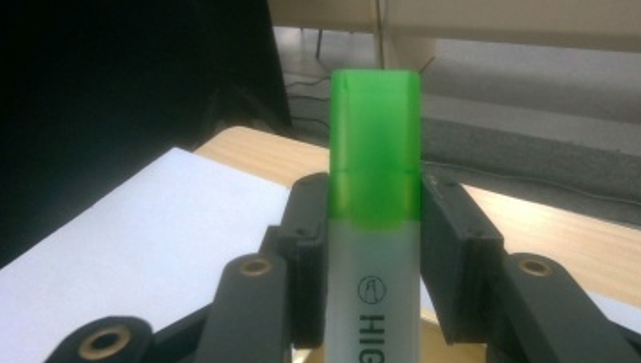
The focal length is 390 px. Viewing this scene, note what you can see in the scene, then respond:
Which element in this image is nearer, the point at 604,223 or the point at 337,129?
the point at 337,129

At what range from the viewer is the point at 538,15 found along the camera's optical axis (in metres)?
1.28

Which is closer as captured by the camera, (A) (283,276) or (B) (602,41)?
(A) (283,276)

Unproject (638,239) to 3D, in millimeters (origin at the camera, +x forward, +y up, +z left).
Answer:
(320, -50, -276)

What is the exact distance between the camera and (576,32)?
1256 mm

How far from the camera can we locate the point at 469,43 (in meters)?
2.21

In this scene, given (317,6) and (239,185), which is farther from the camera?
(317,6)

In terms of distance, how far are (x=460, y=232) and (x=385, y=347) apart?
2.8cm

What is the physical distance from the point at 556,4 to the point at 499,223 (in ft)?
4.07

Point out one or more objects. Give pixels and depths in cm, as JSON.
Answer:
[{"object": "green highlighter", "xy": [374, 223], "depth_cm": 7.9}]

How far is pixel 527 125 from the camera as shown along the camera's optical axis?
4.989 feet

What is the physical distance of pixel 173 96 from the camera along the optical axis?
109.0 centimetres

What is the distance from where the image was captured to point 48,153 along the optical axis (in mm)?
855

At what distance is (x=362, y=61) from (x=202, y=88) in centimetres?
128.7

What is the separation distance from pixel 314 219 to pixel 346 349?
0.03m

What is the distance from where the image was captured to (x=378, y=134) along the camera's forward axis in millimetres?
81

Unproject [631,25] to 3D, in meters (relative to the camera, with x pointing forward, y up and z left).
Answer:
(1.171, 0.497, -0.991)

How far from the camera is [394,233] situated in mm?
78
